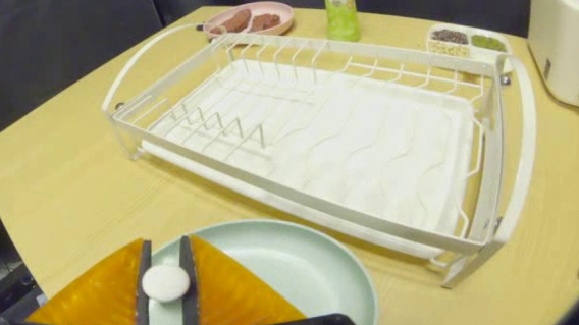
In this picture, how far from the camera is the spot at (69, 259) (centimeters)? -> Approx. 24.6 cm
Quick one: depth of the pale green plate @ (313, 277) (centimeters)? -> Approx. 24.0 cm
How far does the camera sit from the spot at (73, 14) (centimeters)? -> Approx. 70.5 cm
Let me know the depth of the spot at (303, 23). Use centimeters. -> Approx. 64.9 cm
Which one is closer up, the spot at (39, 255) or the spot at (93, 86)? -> The spot at (39, 255)
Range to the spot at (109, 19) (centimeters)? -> Approx. 81.6 cm
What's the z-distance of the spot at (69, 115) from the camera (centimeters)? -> Approx. 42.8 cm
